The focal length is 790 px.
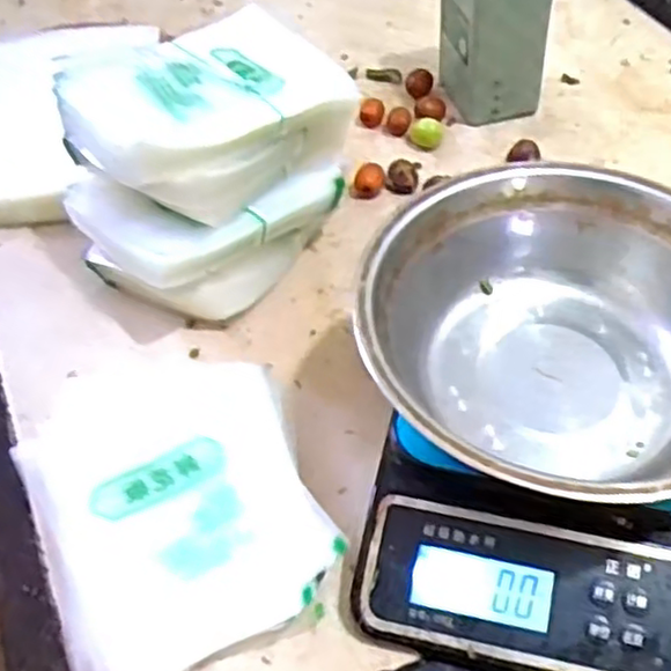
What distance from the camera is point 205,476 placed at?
1.307 feet

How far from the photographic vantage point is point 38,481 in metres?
0.41

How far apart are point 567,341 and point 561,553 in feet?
0.36

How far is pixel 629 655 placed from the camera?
1.104 feet

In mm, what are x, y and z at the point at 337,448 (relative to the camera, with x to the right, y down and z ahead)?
(1, 61, 428)

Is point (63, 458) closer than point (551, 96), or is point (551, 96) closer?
point (63, 458)

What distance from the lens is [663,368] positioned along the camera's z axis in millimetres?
378

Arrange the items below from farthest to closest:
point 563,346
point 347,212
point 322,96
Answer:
point 347,212, point 322,96, point 563,346

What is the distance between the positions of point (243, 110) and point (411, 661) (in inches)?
11.42

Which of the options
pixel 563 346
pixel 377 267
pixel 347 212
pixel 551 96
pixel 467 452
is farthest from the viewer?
pixel 551 96

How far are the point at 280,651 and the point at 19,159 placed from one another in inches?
18.40

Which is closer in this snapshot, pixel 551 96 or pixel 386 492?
pixel 386 492

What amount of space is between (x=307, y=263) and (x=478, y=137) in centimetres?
18.3

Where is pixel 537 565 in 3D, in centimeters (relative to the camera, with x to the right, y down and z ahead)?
(9.1, 10.4, 35.4)

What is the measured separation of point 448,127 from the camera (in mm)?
600

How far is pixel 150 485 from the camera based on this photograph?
38.8cm

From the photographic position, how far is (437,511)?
0.37 metres

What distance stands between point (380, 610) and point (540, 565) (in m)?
0.07

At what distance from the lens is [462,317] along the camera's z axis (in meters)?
0.41

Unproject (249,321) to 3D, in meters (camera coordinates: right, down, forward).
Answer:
(-0.053, -0.009, 0.490)

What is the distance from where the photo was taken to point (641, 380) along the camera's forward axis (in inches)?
15.05

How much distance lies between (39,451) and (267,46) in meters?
0.27

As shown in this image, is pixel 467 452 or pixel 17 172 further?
pixel 17 172
